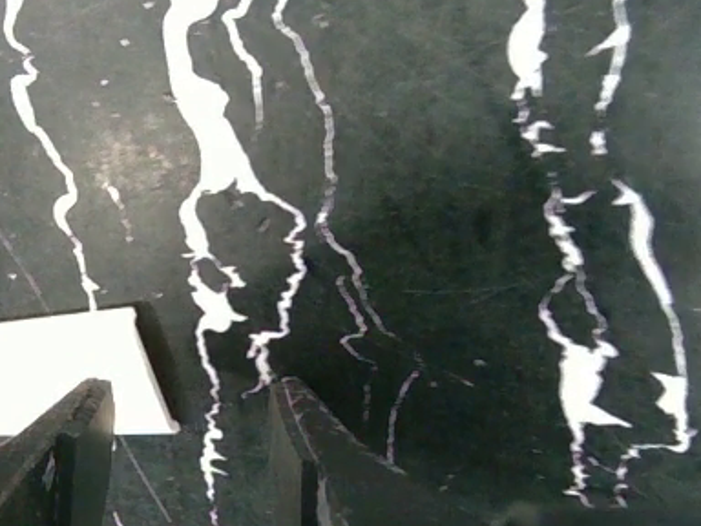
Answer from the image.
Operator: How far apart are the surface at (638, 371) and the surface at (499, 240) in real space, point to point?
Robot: 0.029 meters
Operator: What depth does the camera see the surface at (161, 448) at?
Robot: 0.169 meters
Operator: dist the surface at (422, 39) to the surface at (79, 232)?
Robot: 0.077 meters
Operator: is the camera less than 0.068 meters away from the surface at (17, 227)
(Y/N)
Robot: N
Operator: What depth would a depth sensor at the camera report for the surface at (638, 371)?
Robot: 0.127 meters
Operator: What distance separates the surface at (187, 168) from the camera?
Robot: 0.138 meters
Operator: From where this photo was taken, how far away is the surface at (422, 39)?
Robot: 0.117 meters
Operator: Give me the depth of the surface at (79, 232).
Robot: 0.152 meters
